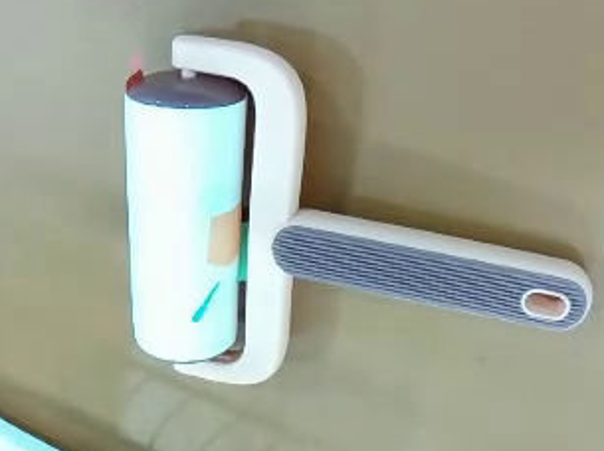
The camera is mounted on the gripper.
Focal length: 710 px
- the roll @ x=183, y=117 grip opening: 3.8 cm
